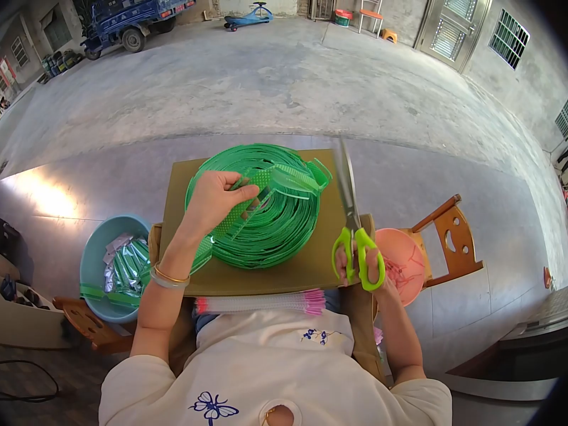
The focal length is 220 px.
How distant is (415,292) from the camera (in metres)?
0.544

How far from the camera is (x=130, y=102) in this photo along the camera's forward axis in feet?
4.749

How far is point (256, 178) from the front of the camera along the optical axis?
0.304 metres

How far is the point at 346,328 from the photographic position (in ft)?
1.290

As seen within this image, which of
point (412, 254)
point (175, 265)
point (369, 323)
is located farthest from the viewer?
point (412, 254)

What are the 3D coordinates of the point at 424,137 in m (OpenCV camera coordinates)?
(1.122, -0.587, 1.383)

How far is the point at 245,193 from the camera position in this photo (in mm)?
293

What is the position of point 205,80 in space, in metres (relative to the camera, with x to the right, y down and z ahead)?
(-0.646, -1.128, 1.514)

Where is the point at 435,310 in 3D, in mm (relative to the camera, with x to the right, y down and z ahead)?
(766, 478, 808)

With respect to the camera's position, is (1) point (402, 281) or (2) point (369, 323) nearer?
(2) point (369, 323)

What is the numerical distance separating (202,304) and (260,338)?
14.0cm

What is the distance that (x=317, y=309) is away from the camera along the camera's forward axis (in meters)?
0.381

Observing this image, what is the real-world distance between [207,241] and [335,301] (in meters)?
0.319

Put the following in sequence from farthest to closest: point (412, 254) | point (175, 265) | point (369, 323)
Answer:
point (412, 254) → point (369, 323) → point (175, 265)

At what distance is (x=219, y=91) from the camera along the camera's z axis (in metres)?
1.453

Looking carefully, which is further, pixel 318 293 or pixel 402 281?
pixel 402 281

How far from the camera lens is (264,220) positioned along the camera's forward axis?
41.2cm

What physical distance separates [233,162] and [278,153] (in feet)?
0.346

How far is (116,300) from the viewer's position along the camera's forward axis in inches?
19.20

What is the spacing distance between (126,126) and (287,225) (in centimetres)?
169.1

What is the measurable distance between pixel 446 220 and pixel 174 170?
32.48 inches

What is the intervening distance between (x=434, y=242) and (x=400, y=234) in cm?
56.6
